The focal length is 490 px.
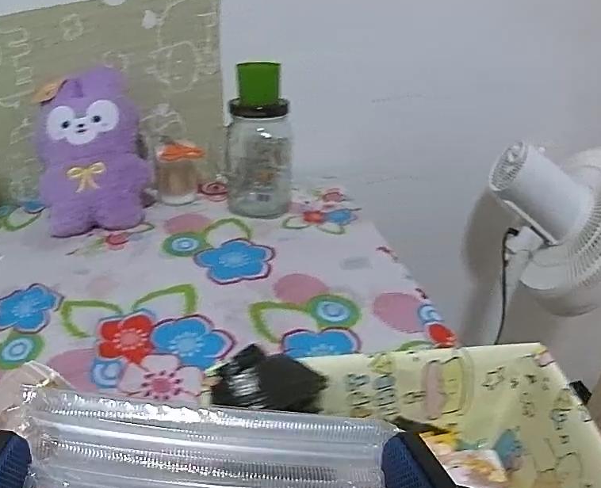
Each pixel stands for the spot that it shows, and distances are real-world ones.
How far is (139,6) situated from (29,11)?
150 mm

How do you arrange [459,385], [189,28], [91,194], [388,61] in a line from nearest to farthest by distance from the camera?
[459,385], [91,194], [189,28], [388,61]

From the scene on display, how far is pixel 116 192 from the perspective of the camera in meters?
0.546

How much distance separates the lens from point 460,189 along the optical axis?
0.825 m

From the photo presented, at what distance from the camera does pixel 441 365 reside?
0.806 feet

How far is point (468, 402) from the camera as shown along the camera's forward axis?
10.19 inches

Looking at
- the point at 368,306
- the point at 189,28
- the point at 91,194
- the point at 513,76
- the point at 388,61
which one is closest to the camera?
the point at 368,306

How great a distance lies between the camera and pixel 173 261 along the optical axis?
0.501 meters

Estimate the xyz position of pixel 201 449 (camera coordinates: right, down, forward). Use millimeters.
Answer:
(-22, 49, 107)

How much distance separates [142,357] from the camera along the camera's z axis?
36.8 cm

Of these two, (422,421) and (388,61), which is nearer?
(422,421)

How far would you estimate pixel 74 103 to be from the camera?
1.809 feet

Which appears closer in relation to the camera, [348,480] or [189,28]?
[348,480]

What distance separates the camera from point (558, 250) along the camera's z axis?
68.9 centimetres

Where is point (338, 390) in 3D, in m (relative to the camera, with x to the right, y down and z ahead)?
(0.020, 0.072, 0.238)

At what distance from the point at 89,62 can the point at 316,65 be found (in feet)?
1.032

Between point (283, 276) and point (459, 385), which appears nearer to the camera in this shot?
point (459, 385)

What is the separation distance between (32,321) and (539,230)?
2.291 ft

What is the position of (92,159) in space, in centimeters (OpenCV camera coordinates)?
(-24.0, -10.5, 53.4)

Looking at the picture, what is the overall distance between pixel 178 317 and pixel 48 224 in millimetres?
287

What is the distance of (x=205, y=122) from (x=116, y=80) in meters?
0.142

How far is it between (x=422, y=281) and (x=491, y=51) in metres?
0.434

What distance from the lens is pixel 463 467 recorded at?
0.653ft
